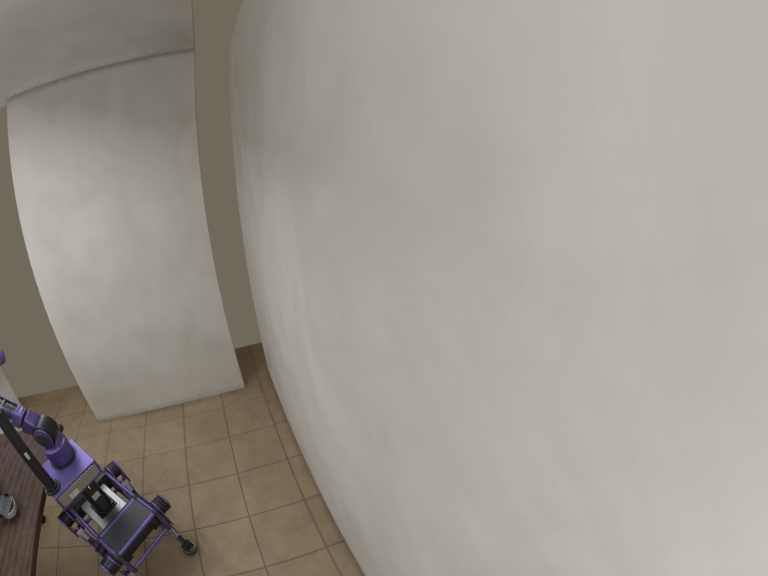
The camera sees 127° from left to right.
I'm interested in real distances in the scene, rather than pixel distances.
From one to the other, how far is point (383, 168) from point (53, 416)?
3.786m

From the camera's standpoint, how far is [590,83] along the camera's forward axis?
0.143 meters

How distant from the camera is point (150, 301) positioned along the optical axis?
83.84 inches

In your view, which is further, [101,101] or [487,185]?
[101,101]

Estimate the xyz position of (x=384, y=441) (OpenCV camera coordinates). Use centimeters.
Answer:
(0.1, 26.4, 55.8)

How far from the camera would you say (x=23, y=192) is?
1371 mm

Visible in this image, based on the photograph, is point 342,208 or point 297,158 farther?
point 297,158

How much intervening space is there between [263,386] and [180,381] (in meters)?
0.722

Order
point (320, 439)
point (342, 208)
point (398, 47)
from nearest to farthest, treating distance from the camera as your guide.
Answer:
point (398, 47)
point (342, 208)
point (320, 439)

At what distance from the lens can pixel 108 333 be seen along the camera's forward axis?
2.020 metres

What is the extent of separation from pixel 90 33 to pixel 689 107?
82.35 inches

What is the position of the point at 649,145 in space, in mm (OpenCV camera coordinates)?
(130, -70, 125)

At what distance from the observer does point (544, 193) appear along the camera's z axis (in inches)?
7.66

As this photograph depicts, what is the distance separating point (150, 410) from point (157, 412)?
8.7 cm

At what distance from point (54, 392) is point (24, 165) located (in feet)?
7.860

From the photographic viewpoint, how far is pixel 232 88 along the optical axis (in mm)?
1832

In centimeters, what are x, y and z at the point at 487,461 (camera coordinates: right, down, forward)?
(10.2, 17.0, 30.2)

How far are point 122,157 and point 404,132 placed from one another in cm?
232.4

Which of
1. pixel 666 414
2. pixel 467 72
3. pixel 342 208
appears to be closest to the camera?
pixel 666 414

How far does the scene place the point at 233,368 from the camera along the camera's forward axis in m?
2.640

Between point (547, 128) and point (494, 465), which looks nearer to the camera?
point (547, 128)

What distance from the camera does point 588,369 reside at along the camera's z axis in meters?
0.188

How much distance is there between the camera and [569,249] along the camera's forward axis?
188mm
